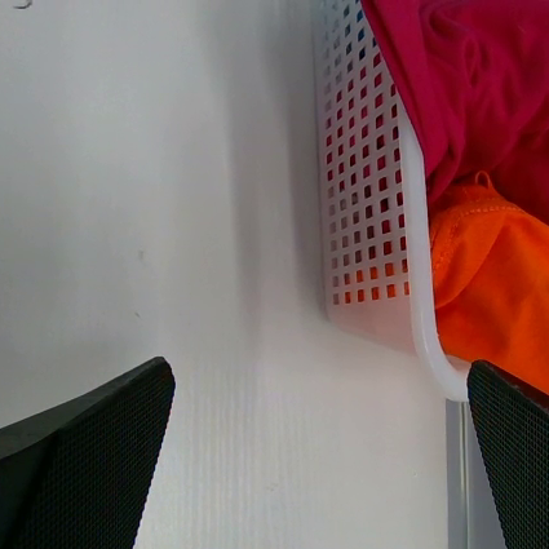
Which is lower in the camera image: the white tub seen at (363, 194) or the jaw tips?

The jaw tips

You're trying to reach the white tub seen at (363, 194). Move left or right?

Right

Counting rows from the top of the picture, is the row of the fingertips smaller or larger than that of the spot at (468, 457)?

Smaller

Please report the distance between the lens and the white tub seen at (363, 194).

About 26.0 centimetres

